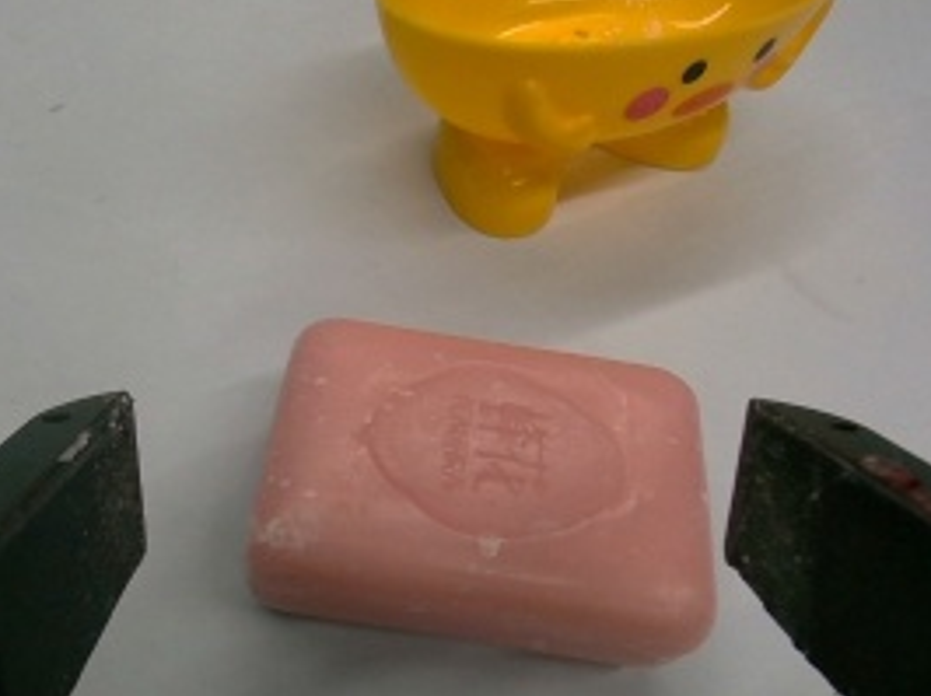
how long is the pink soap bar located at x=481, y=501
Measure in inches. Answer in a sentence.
End to end, the pink soap bar located at x=481, y=501 spans about 2.9 inches.

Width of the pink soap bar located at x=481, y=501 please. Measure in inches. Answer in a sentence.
From the image, the width of the pink soap bar located at x=481, y=501 is estimated at 2.0 inches.

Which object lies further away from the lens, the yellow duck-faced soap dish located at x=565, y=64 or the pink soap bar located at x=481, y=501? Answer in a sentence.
Between the yellow duck-faced soap dish located at x=565, y=64 and the pink soap bar located at x=481, y=501, the more distant from the lens is the yellow duck-faced soap dish.

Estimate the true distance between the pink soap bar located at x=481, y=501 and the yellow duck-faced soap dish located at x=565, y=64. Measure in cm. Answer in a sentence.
A straight line from the pink soap bar located at x=481, y=501 to the yellow duck-faced soap dish located at x=565, y=64 would be 8.9 centimetres long.

